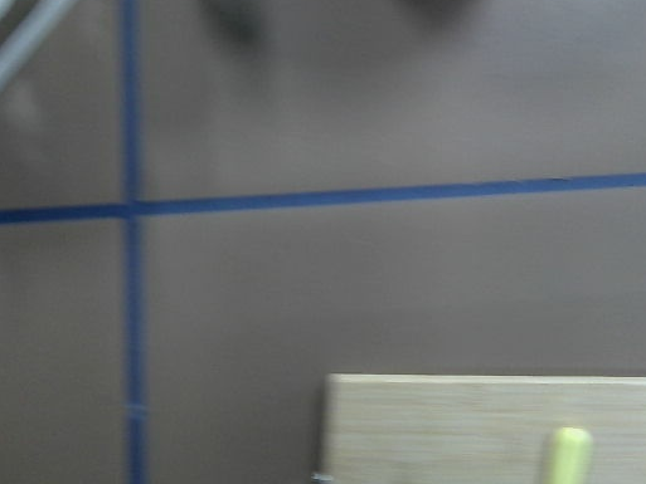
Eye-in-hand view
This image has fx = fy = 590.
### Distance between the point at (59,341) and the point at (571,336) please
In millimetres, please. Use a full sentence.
The direct distance between the point at (59,341) and the point at (571,336) works out to 350 millimetres.

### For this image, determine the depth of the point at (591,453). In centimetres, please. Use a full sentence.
The point at (591,453) appears at a camera distance of 39.4 centimetres.

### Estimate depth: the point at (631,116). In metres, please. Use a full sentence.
The point at (631,116) is at a depth of 0.417 metres.

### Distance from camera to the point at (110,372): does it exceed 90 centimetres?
No.

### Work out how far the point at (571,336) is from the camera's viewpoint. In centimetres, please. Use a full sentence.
Seen from the camera, the point at (571,336) lies at a depth of 41.0 centimetres.

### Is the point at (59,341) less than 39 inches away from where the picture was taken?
Yes.

